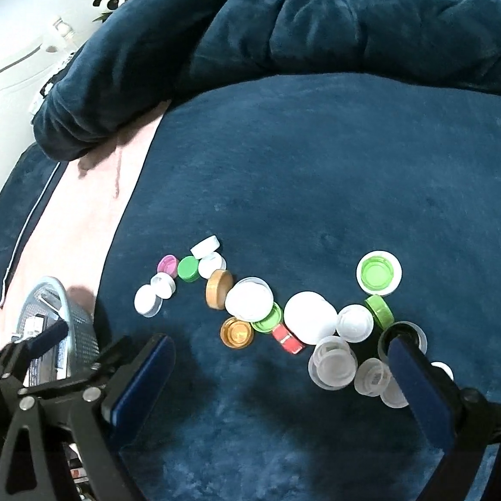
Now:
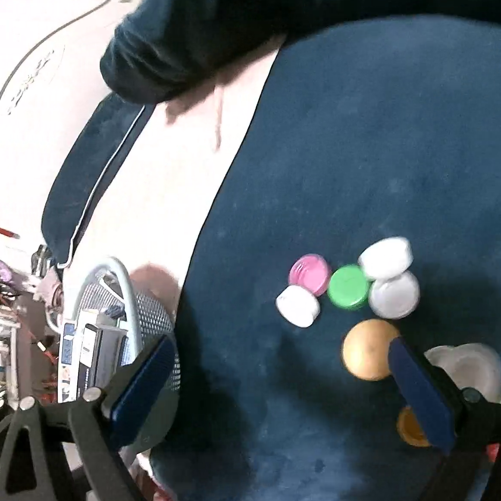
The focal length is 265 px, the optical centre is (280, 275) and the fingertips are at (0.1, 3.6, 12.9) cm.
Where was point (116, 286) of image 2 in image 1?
[53, 302]
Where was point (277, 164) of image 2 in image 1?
[154, 205]
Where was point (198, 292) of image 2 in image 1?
[108, 299]
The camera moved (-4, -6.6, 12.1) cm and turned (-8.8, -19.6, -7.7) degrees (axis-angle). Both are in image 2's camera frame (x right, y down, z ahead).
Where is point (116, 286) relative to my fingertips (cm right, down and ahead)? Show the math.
In image 1: (53, 302)
Lens distortion: too large to triangulate
Depth by eye ≈ 26.4 cm
Right of the camera ≈ -19.1 cm
Down from the camera ≈ 1.3 cm
Offset = (right, down, depth) - fingertips = (-19.1, 1.3, 26.4) - (0.1, 3.6, 12.9) = (-19.2, -2.3, 13.5) cm
Between the fingers? no
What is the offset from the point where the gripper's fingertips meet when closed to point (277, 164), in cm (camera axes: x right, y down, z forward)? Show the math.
In image 1: (154, 205)
Lens distortion: too large to triangulate
Depth by eye ≈ 24.1 cm
Right of the camera ≈ -0.3 cm
Down from the camera ≈ -10.7 cm
Offset = (right, down, depth) - fingertips = (-0.3, -10.7, 24.1) - (0.1, 3.6, 12.9) = (-0.4, -14.3, 11.2) cm
Between the fingers? no
